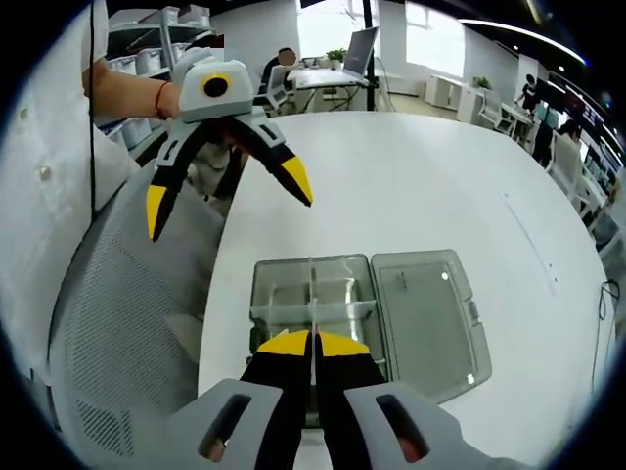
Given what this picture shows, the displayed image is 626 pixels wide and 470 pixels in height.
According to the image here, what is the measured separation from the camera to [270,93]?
1876mm

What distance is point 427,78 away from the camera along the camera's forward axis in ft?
9.750

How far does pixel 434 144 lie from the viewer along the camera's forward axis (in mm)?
456

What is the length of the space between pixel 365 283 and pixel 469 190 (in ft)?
1.087

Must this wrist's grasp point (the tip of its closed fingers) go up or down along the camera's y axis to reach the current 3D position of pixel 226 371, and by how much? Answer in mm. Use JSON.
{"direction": "down", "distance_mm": 83}

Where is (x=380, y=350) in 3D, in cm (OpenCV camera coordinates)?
(6.0, 9.8, 15.8)

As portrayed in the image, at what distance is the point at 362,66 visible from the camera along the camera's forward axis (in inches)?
22.01

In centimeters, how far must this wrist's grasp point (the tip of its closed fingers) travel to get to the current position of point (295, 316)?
7.3

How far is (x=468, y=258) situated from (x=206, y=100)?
37.7 cm

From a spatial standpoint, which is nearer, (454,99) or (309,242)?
(309,242)

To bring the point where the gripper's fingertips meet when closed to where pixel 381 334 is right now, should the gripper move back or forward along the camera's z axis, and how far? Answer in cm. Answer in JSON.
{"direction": "forward", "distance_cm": 3.6}

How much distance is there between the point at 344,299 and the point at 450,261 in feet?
0.450

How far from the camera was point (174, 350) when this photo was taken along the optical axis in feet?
0.602

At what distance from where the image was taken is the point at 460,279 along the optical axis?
0.637 feet

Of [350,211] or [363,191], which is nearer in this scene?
[350,211]

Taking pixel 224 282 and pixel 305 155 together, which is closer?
pixel 224 282

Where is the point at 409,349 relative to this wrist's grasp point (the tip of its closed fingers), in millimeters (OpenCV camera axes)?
(86, 42, 35)

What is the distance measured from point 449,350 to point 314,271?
0.171 meters

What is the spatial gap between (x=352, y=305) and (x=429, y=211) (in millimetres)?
229

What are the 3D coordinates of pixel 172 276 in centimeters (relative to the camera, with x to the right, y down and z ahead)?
(-18.5, 4.9, 22.3)

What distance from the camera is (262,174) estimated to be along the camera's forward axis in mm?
399

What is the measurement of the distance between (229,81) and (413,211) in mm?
307

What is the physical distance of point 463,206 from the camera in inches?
12.00

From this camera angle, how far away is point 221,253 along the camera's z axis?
11.07 inches

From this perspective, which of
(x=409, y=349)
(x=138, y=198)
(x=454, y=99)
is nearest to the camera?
(x=409, y=349)

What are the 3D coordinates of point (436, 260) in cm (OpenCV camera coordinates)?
(14.7, 2.6, 21.5)

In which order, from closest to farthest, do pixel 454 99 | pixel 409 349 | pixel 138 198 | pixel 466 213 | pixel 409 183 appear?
pixel 409 349 < pixel 138 198 < pixel 466 213 < pixel 409 183 < pixel 454 99
